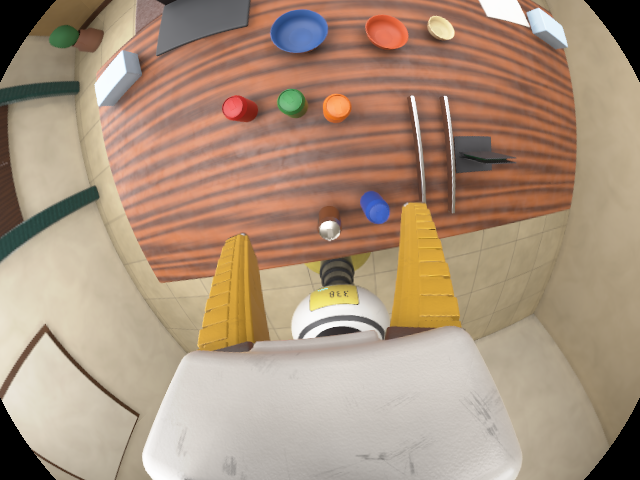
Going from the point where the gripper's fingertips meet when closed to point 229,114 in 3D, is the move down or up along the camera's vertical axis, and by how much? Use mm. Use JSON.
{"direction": "up", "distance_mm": 266}

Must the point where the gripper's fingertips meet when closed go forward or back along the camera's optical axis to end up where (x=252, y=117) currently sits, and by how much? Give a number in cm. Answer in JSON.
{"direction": "forward", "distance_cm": 28.1}

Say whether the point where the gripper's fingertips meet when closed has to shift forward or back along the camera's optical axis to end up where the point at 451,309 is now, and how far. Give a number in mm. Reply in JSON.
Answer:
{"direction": "back", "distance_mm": 110}

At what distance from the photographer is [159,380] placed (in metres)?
1.706

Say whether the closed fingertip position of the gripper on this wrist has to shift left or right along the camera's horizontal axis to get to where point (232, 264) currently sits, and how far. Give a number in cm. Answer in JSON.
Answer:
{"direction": "left", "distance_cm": 5.6}

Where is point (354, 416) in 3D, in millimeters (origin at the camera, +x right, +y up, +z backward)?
(6, -33, -31)

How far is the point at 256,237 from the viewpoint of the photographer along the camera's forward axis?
63.5cm

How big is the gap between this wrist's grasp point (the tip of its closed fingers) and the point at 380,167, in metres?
0.438

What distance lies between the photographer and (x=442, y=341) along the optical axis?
4.0cm

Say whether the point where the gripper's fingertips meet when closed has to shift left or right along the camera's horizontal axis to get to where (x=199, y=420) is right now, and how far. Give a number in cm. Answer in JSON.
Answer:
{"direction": "left", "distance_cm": 3.2}

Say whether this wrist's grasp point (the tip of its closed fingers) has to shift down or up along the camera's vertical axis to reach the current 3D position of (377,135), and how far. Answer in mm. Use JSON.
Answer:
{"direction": "up", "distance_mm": 263}

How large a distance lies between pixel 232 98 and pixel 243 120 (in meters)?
0.068

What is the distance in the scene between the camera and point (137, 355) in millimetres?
1547

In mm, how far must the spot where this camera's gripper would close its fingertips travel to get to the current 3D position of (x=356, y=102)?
454

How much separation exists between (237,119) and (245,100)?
46mm

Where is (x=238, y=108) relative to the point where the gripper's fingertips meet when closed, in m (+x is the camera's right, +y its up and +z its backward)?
(-0.178, 0.275, -0.208)

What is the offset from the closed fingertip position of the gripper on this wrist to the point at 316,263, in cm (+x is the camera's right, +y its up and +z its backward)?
(-2.5, -14.6, -110.9)

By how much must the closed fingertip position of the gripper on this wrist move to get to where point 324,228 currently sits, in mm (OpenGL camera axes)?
(6, 21, -332)

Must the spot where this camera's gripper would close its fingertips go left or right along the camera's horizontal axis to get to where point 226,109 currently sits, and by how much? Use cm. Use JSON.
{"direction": "left", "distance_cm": 20.7}

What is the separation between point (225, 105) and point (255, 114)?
9.4 centimetres
